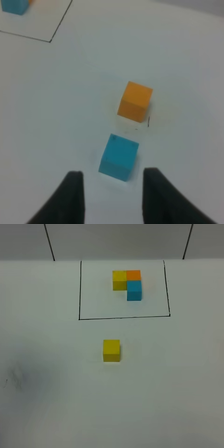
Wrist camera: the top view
Question: Do you know how wide the sky-blue cube at (119, 157) is?
(A) 0.195 m
(B) 0.069 m
(C) 0.116 m
(D) 0.041 m
Answer: (D)

Question: Need the closer of the white counter at (21, 117) and the sky-blue cube at (119, 157) to the camera.
(A) the sky-blue cube
(B) the white counter
Answer: (A)

